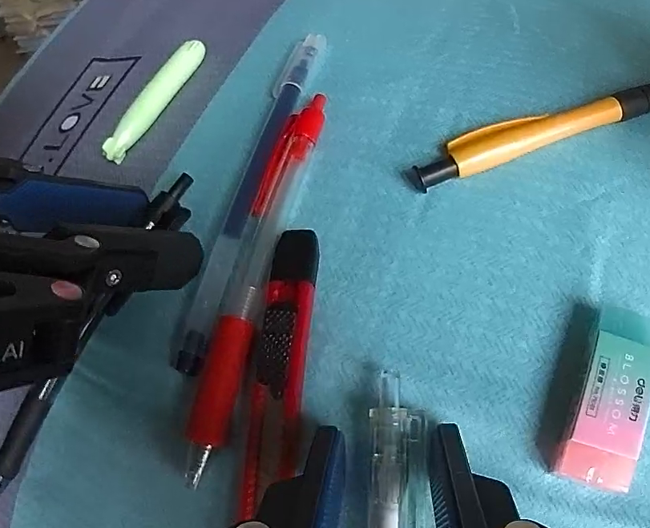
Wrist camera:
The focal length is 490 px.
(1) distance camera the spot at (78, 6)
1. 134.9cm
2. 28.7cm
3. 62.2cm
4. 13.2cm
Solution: 2. 28.7cm
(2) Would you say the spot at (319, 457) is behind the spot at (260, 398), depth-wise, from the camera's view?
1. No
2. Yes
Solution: 1. No
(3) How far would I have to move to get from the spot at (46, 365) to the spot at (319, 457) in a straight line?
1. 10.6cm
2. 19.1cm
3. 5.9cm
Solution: 3. 5.9cm
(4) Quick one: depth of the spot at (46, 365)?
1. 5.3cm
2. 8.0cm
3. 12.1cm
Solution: 2. 8.0cm
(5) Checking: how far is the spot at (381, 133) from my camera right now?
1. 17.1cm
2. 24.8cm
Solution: 1. 17.1cm
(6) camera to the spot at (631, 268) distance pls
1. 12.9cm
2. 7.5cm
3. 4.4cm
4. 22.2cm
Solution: 1. 12.9cm
